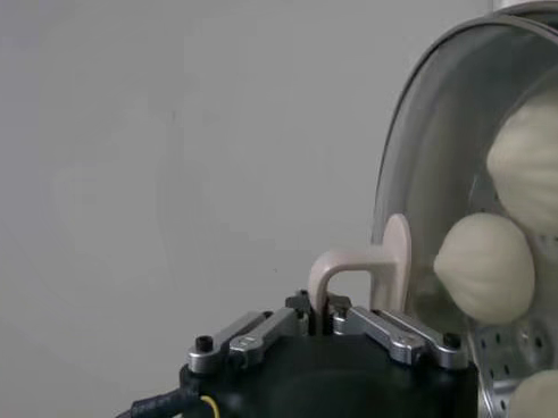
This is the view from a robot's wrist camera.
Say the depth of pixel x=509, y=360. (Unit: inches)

10.4 inches.

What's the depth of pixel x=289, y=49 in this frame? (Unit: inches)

20.0 inches.

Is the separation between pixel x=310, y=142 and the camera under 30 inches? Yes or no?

Yes.

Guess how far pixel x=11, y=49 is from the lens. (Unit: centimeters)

51.0 centimeters.

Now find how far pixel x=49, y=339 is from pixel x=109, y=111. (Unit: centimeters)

34.7 centimeters.

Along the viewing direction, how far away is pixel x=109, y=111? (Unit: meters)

0.523 meters.

